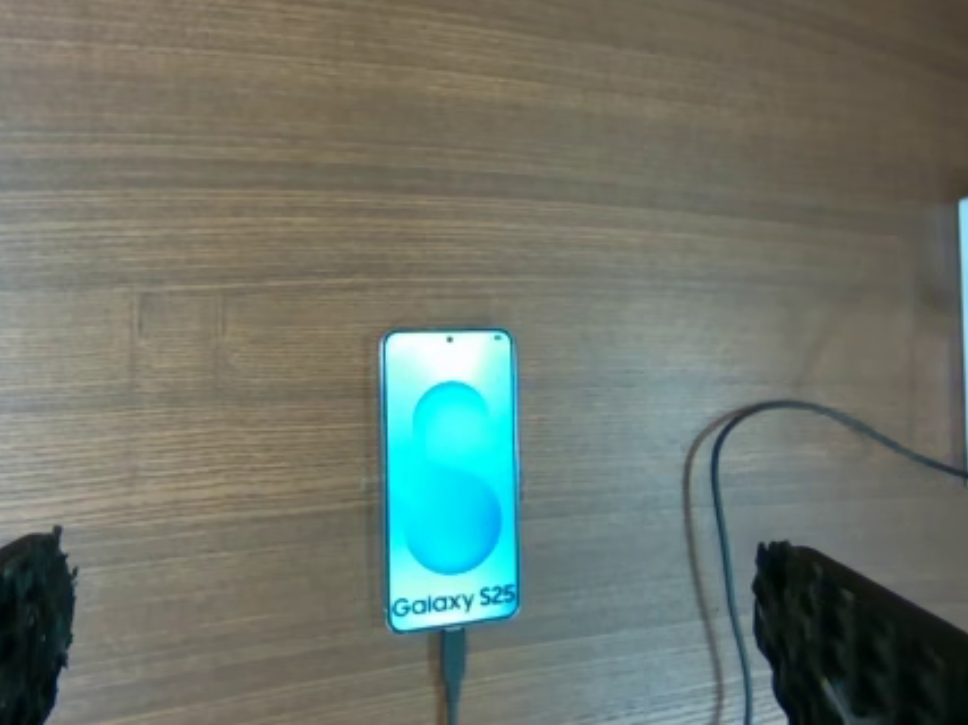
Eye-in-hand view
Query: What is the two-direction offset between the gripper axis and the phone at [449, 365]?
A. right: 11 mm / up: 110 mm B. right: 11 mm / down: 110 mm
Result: B
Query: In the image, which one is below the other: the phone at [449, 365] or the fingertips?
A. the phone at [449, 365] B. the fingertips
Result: B
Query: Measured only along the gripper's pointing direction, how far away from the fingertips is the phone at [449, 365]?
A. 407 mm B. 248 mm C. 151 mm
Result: B
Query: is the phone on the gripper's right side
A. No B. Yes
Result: B
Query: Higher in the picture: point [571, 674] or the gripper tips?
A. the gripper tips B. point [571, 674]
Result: A
